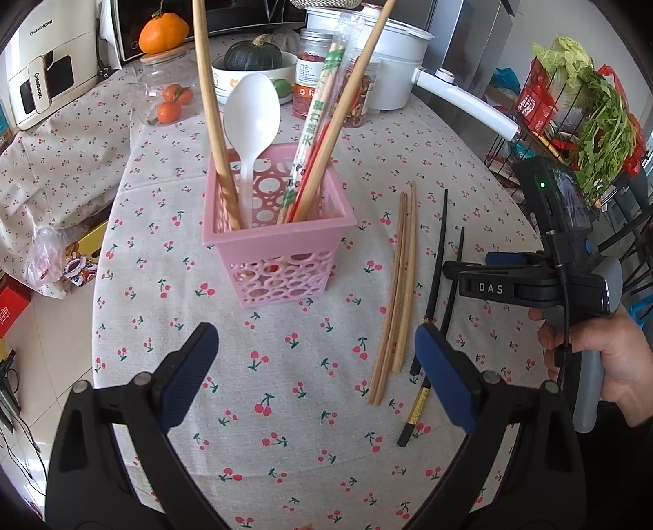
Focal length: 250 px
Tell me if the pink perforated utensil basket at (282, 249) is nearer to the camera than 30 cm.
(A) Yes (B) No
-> A
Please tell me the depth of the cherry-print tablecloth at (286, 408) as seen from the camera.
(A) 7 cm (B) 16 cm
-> B
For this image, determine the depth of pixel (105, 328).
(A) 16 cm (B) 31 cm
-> A
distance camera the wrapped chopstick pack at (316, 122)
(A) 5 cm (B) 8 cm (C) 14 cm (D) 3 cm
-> C
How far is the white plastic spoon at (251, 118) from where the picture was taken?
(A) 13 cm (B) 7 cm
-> A
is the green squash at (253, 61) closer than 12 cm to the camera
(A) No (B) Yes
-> A
